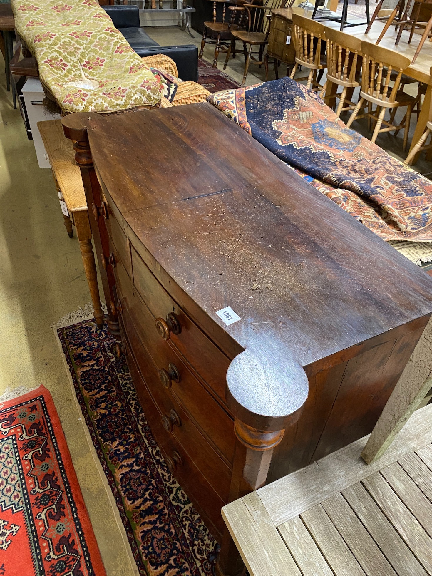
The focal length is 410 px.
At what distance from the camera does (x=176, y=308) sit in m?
0.88

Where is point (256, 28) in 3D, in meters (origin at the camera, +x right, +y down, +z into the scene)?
(0.59, -3.77, 5.99)

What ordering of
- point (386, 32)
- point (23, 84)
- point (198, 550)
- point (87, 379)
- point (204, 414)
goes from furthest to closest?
point (386, 32) → point (23, 84) → point (87, 379) → point (198, 550) → point (204, 414)

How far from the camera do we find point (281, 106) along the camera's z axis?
2.06 m

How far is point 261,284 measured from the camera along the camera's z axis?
2.70 ft

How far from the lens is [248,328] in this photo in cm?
73

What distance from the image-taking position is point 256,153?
126 centimetres

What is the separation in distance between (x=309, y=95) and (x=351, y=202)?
35.5 inches

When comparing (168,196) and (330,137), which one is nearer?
(168,196)

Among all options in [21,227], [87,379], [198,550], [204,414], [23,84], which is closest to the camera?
[204,414]

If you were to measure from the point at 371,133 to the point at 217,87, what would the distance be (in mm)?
1859

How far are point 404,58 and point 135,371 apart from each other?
305 cm

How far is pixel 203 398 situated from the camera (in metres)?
0.93

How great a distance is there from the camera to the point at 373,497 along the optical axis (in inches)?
36.1

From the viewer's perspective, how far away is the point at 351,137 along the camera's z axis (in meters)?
2.03

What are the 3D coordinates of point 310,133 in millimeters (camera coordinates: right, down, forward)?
(459, -753, 2012)

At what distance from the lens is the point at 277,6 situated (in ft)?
18.7

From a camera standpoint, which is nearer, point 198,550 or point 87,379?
point 198,550

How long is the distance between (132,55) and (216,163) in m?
1.23

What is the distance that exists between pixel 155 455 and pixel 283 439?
0.90 m

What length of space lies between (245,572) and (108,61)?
2244 millimetres

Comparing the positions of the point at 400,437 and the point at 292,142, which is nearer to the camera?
the point at 400,437

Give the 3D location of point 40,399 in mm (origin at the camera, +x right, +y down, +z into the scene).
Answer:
(-748, 477, 1764)
